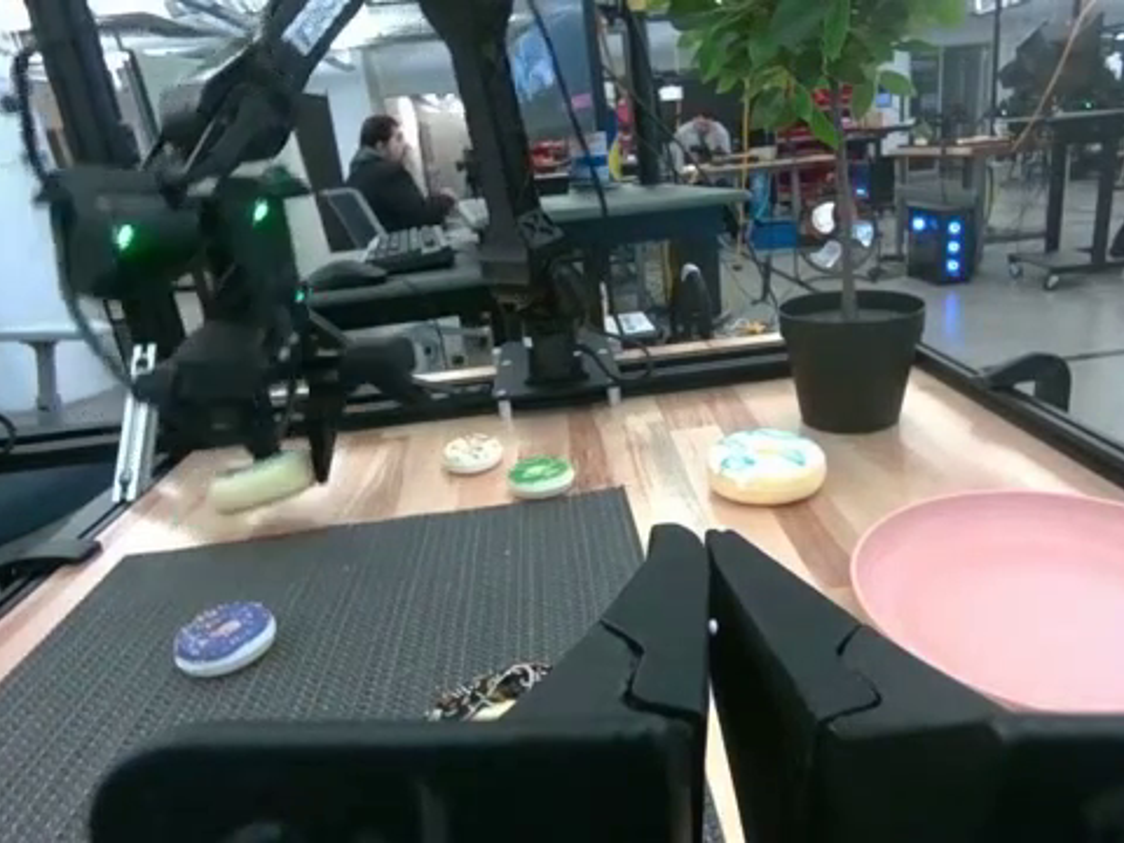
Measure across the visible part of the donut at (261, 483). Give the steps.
Actual size ≈ 7.3 cm
Edge pixels: (210, 503), (307, 466)
Size in the image = √((307 − 210)² + (503 − 466)²) = 104 px
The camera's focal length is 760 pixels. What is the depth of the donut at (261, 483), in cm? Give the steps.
Depth = focal length × actual size / size in the image = 760 × 7.3 / 104 = 53.3 cm
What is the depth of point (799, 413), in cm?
68.0
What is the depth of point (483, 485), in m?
0.588
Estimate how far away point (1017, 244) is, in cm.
392.0
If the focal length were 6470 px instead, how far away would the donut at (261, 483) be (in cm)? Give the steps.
Depth = focal length × actual size / size in the image = 6470 × 7.3 / 104 = 454.1 cm
